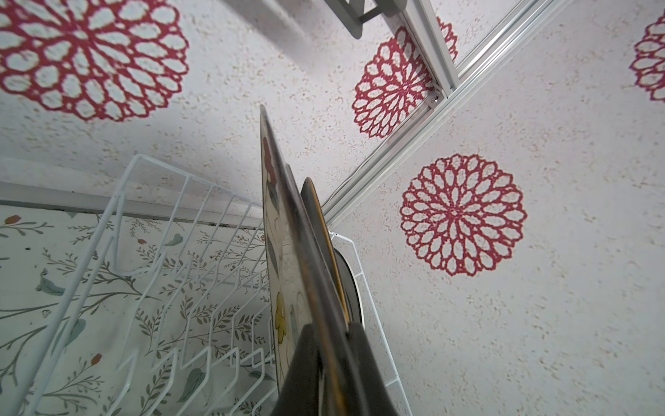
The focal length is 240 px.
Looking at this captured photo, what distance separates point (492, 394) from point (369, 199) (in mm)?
378

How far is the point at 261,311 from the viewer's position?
0.36 metres

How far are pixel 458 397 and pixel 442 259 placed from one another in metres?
0.21

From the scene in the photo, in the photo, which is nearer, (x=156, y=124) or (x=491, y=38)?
(x=156, y=124)

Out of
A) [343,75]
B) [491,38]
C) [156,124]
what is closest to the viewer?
[156,124]

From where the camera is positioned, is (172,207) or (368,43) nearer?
(368,43)

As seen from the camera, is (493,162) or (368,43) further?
(493,162)

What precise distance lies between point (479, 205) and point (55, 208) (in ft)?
1.93

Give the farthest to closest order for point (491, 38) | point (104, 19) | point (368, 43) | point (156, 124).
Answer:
point (491, 38) → point (368, 43) → point (156, 124) → point (104, 19)

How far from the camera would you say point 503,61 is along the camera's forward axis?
1.392 ft

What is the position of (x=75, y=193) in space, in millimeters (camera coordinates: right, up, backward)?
(-323, 18, -307)

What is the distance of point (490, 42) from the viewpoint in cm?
41.6

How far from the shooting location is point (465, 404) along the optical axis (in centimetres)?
40.5

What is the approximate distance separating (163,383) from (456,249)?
1.462ft

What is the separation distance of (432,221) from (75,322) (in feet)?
1.64

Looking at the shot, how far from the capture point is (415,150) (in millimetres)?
510

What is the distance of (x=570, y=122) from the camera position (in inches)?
14.29

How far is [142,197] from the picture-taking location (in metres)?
0.36

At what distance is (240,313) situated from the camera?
344 millimetres

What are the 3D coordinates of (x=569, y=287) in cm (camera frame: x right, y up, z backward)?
(33.6, -10.5, -34.5)

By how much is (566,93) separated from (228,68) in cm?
49.7

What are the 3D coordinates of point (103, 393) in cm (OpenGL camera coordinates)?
(-19.6, -14.8, -21.6)

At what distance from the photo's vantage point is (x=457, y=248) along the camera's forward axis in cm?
44.1
